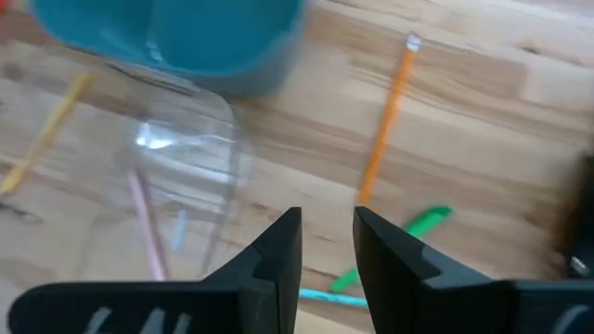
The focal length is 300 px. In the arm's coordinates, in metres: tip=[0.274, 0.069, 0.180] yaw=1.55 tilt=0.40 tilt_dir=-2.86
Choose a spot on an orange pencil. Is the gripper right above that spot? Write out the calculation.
Orange pencil: pixel (385, 131)
Going straight down, the gripper lands at: (338, 189)
Offset right in the image ~ 0.047 m
Offset up in the image ~ 0.059 m
Image right, in the arm's axes = (cos(yaw), sin(yaw)) = (cos(1.55), sin(1.55)) = (0.021, 1.000)
Image up, in the arm's axes = (-sin(yaw), cos(yaw)) = (-1.000, 0.021)
Move = offset right * image right + offset up * image up = 0.047 * (0.021, 1.000) + 0.059 * (-1.000, 0.021) = (-0.058, 0.048) m
Goal = tip + move = (0.274, 0.069) + (-0.058, 0.048) = (0.216, 0.117) m
Length of the move = sqrt((-0.058)**2 + 0.048**2) = 0.075 m
Lined up (within 0.02 m)? 0.075 >= 0.02, so no
